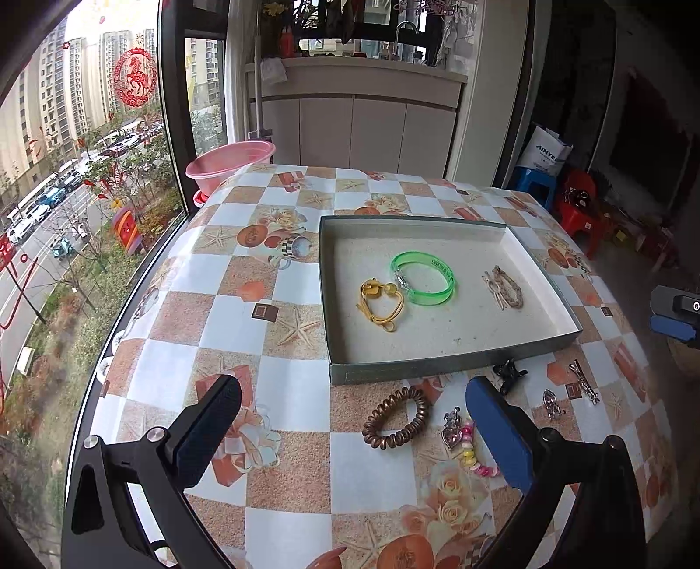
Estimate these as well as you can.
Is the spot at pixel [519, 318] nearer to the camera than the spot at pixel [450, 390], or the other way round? The spot at pixel [450, 390]
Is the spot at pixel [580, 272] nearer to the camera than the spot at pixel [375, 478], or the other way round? The spot at pixel [375, 478]
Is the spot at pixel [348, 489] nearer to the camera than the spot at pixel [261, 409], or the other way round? The spot at pixel [348, 489]
